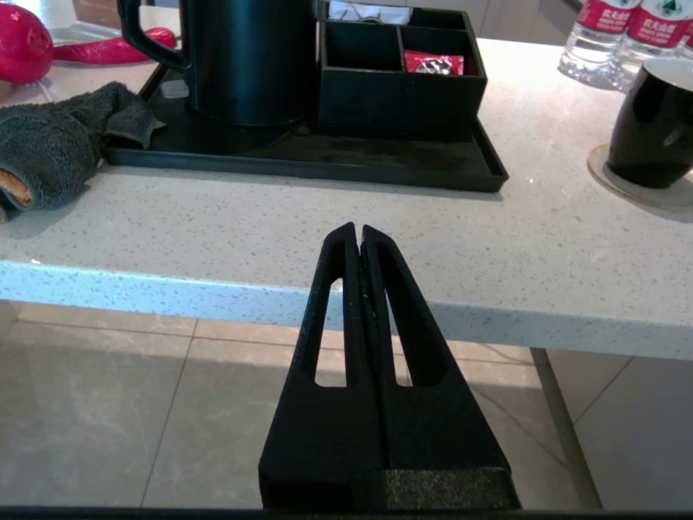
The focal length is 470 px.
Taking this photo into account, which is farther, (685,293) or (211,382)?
(211,382)

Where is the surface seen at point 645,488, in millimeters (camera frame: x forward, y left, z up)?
(961, -590, -453)

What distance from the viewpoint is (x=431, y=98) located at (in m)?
0.475

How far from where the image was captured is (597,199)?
0.450 m

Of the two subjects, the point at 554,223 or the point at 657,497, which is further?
the point at 657,497

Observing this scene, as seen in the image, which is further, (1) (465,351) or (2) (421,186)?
(1) (465,351)

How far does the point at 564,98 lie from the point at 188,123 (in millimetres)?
471

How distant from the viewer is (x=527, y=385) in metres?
1.341

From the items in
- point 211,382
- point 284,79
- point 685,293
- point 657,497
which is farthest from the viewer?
point 211,382

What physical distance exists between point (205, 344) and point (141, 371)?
0.180 metres

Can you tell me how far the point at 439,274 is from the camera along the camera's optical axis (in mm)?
347

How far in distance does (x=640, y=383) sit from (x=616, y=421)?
115 millimetres

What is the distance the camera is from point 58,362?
4.012ft

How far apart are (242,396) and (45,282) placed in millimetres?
984

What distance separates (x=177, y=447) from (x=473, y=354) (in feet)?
2.762

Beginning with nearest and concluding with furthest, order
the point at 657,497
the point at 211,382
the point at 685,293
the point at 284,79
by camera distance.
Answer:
the point at 685,293
the point at 284,79
the point at 657,497
the point at 211,382

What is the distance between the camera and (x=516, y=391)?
1.322 meters

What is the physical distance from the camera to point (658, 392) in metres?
0.959

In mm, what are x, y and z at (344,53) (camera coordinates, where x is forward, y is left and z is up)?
(514, 4, 224)

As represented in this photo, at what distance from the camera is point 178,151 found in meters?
0.412

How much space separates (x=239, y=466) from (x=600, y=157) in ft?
3.236

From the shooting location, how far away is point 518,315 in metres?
0.331

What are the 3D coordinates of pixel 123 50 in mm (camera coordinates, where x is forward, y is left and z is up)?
(535, 261, 245)
